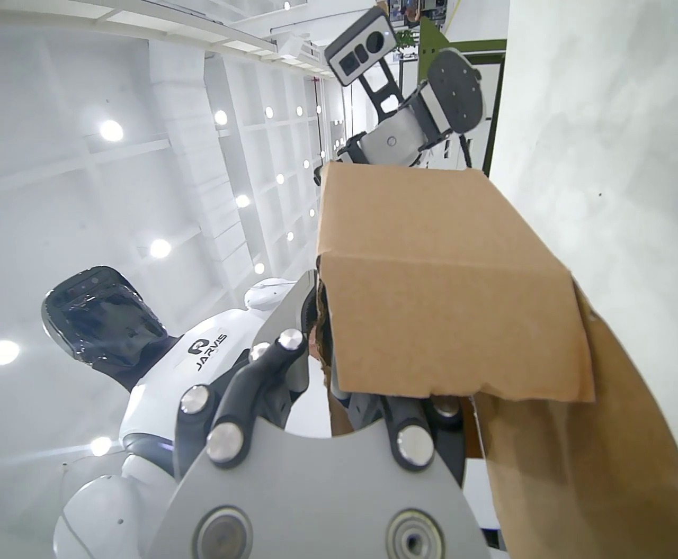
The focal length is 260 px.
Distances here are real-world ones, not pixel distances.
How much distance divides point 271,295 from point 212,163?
4466 millimetres

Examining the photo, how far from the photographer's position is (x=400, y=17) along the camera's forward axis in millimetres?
3634

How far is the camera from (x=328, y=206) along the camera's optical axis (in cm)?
9.7

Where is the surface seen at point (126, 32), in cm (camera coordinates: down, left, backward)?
(-286.5, 249.2, -271.3)

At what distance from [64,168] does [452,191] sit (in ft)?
14.08

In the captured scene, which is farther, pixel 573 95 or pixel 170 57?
pixel 170 57

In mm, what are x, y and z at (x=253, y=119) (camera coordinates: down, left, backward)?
(-2860, 1511, -4771)

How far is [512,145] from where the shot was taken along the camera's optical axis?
1.472ft

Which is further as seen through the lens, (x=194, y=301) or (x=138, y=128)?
(x=194, y=301)

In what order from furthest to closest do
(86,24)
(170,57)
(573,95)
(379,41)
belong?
(170,57) → (86,24) → (573,95) → (379,41)

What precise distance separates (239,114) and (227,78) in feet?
1.89

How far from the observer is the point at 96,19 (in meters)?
2.42

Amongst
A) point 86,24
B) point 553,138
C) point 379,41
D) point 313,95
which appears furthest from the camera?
point 313,95

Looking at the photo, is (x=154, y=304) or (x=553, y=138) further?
(x=154, y=304)

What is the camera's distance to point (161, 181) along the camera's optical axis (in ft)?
12.37

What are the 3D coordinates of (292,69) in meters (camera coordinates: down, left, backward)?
(-4.355, 0.864, -5.328)

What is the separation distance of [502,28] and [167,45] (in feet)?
13.73

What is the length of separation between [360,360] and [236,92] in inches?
218.78

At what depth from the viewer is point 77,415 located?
2849 millimetres

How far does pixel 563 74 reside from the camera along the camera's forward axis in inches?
11.04

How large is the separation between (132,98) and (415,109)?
15.421 ft

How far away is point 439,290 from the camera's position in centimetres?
7.2

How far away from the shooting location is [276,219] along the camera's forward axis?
18.287 ft
